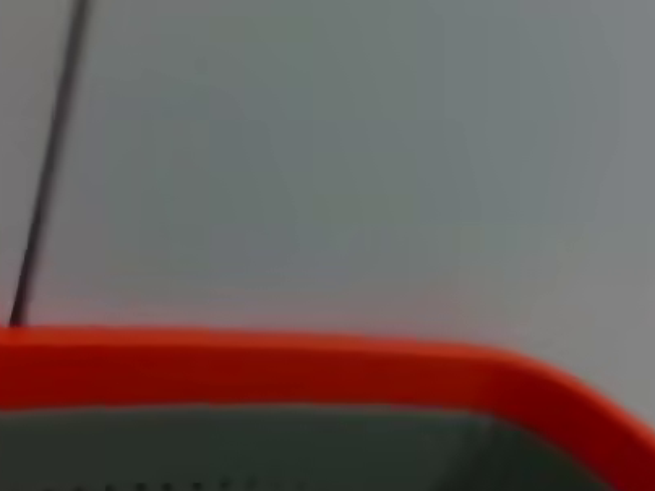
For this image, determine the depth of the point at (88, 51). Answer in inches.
Estimated at 10.3 in.
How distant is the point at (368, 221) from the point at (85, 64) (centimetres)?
11.5 cm or so.
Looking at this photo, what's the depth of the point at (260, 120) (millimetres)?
That's 296 mm.
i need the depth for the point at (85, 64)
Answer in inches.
The camera is 10.3 in from the point at (85, 64).
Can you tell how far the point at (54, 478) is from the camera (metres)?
Approximately 0.308 m.
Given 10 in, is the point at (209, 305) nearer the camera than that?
no
